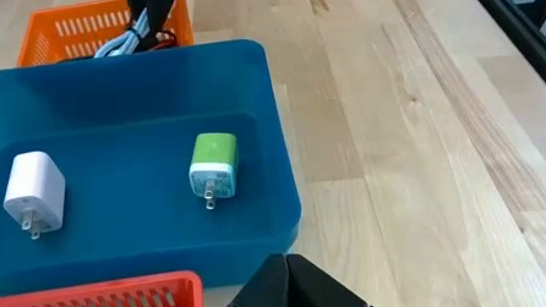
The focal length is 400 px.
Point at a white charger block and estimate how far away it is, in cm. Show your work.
Pixel: (34, 192)
Edge pixels: (6, 188), (63, 194)
Size in the image = sqrt((63 - 6)^2 + (194 - 188)^2) = 57 px
Actual size ≈ 4.0 cm
Distance = focal length * actual size / size in the image = 400 * 4.0 / 57 = 28.1 cm
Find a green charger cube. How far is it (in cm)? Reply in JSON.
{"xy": [213, 168], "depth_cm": 28.1}
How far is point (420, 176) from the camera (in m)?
0.304
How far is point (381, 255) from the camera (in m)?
0.268
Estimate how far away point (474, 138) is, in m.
0.324
